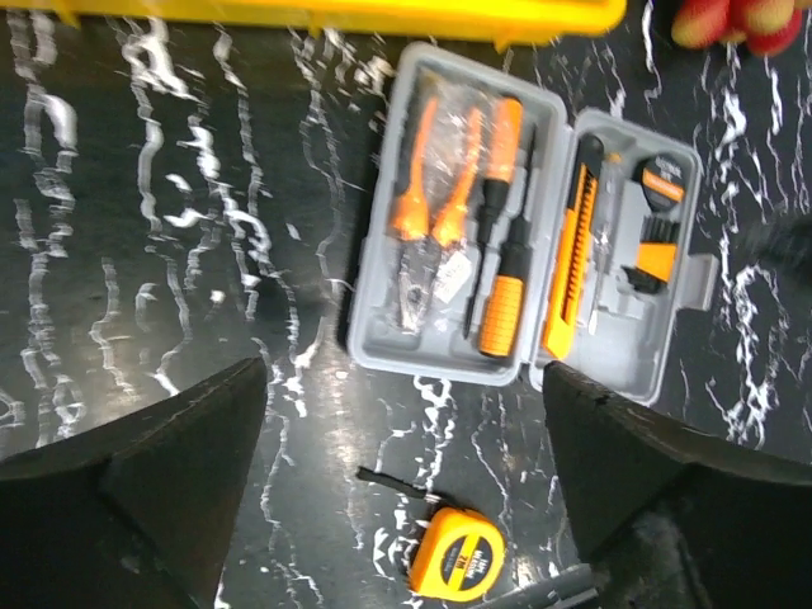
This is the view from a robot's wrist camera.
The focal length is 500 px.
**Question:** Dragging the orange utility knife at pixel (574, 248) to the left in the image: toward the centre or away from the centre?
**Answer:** toward the centre

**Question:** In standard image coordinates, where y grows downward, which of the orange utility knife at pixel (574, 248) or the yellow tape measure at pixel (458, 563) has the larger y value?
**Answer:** the yellow tape measure

